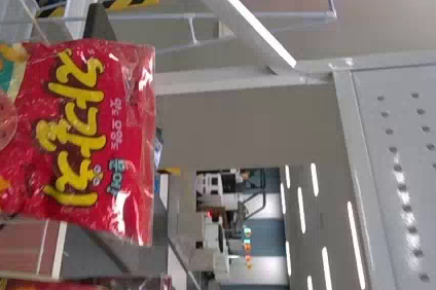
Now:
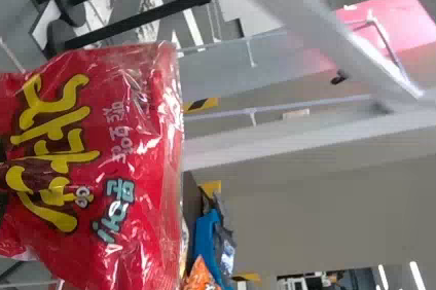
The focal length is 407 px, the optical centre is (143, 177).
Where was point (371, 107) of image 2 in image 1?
[264, 68]
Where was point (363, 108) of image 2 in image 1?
[259, 68]
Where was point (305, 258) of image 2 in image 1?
[223, 157]
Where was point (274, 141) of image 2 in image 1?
[202, 83]
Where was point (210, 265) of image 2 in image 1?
hidden
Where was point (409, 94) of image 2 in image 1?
[286, 64]
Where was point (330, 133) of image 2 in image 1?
[238, 82]
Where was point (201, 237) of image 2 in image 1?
hidden
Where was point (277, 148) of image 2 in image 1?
[204, 88]
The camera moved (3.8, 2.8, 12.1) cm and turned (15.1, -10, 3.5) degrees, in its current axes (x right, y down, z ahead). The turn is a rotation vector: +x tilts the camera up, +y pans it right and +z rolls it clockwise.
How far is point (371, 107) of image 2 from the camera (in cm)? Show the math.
In image 1: (264, 68)
Lens distortion: small
With the camera's turn undone = (264, 68) rotated by (-15.1, 10, -3.5) degrees = (336, 165)
Shift in y = 165 - 107 = 58 px
Pixels from centre = 165 - 177 = -12 px
Depth = (focal length · move down - pixels from centre · move ahead) / shift = (407 · 2.8 - (-12) · 12.1) / 58 = (1139.6 - (-145.2)) / 58 = 1284.8 / 58 = 22.2 cm
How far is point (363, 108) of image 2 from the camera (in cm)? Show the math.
In image 1: (259, 68)
Lens distortion: small
With the camera's turn undone = (259, 68) rotated by (-15.1, 10, -3.5) degrees = (331, 165)
Shift in y = 165 - 108 = 57 px
Pixels from centre = 165 - 177 = -12 px
Depth = (focal length · move down - pixels from centre · move ahead) / shift = (407 · 2.8 - (-12) · 12.1) / 57 = (1139.6 - (-145.2)) / 57 = 1284.8 / 57 = 22.5 cm
